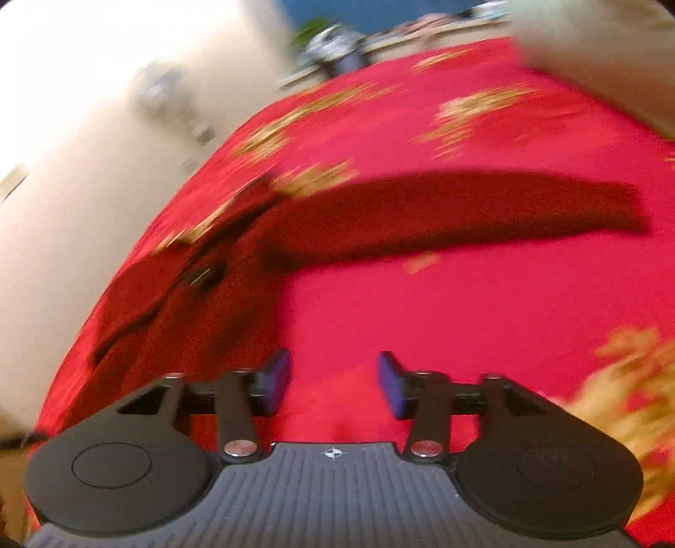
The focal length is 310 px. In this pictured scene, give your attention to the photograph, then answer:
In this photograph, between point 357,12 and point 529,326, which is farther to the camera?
point 357,12

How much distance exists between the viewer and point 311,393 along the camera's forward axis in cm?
24.0

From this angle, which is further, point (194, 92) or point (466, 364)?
point (194, 92)

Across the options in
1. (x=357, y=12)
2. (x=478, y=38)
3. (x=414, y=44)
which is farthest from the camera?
(x=357, y=12)

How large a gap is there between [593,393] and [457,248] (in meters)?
0.18

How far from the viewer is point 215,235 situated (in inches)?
14.10

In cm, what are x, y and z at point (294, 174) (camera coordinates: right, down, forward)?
(-7.4, -20.1, 56.4)

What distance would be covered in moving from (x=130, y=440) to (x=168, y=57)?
2070mm

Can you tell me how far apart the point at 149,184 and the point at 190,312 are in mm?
1733

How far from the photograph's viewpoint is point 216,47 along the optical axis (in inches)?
58.37

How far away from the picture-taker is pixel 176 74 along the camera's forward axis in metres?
1.40

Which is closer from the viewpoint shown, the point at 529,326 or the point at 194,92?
the point at 529,326

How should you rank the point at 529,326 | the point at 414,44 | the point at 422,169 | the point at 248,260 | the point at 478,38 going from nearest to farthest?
the point at 529,326 < the point at 248,260 < the point at 422,169 < the point at 478,38 < the point at 414,44

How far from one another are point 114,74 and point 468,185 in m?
2.18

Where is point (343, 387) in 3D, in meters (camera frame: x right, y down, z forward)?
(0.007, 0.080, 0.233)

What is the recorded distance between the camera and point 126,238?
4.823ft

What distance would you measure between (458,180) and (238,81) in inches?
76.63

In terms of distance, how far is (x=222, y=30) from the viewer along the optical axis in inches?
55.02

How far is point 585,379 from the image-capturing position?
6.00 inches

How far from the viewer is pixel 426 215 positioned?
11.77 inches

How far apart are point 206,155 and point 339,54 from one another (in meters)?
1.18

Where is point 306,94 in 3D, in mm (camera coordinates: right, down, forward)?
(-118, -789, 1156)

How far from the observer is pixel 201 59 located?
1.53 metres
